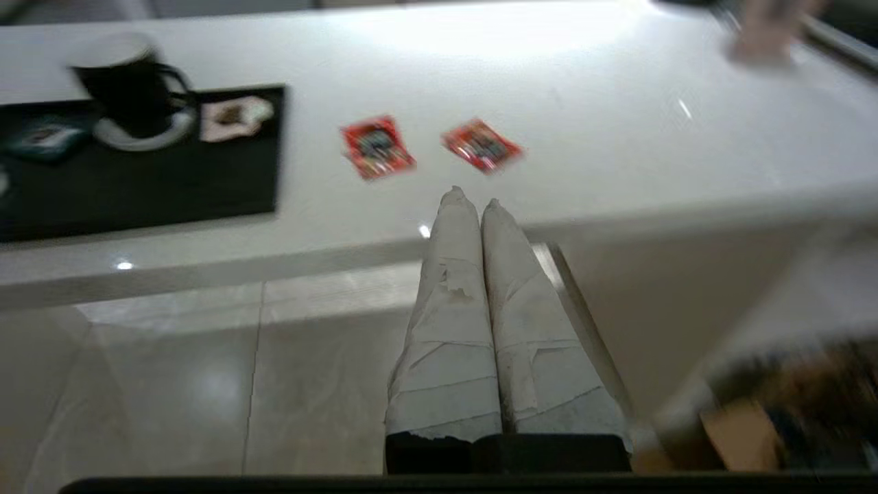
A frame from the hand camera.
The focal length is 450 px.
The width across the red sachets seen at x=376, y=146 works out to 6.7 cm.
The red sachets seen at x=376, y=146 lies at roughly 52.2 cm from the camera.
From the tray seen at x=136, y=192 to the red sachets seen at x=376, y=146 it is 26.3 cm.
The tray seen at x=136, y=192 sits 47.1 cm from the camera.
